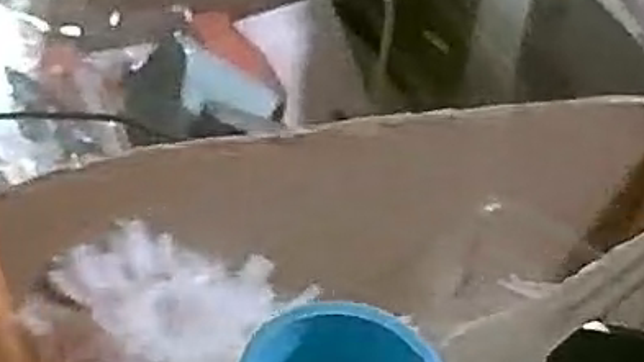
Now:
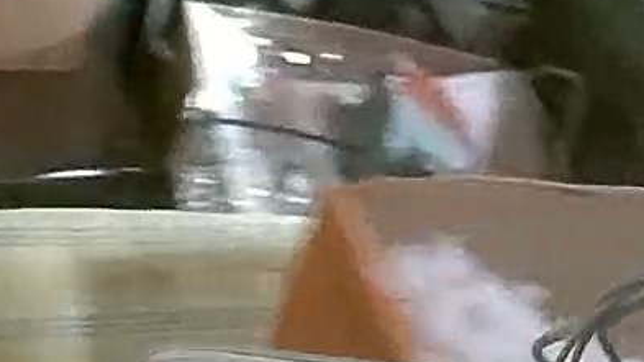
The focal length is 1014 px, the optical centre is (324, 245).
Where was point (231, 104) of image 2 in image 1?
[5, 96]
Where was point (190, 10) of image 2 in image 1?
out of view
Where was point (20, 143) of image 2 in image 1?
out of view
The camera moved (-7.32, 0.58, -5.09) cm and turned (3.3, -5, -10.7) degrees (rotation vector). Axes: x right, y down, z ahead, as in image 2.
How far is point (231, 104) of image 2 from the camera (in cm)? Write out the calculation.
Same point in image 1: (5, 96)
Lens distortion: too large to triangulate
Depth ≈ 73.7 cm
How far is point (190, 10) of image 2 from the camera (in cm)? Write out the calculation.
Same point in image 1: out of view, so can't triangulate
Depth ≈ 77.6 cm
